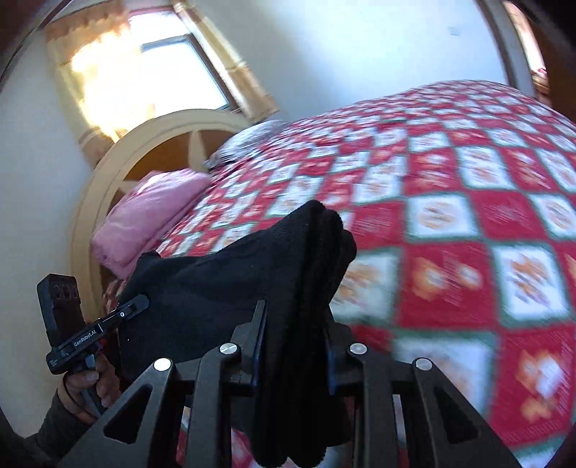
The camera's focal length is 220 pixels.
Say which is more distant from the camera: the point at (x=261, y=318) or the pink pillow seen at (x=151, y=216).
the pink pillow seen at (x=151, y=216)
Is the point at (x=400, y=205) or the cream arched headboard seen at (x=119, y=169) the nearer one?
the point at (x=400, y=205)
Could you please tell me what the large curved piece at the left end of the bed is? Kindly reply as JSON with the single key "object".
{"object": "headboard"}
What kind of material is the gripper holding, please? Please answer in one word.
Fabric
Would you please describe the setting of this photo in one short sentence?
This is a bedroom with a bed covered by a patchwork-style quilt.
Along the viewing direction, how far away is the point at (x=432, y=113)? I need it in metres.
0.471 metres
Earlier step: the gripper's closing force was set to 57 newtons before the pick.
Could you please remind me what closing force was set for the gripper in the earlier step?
57 newtons
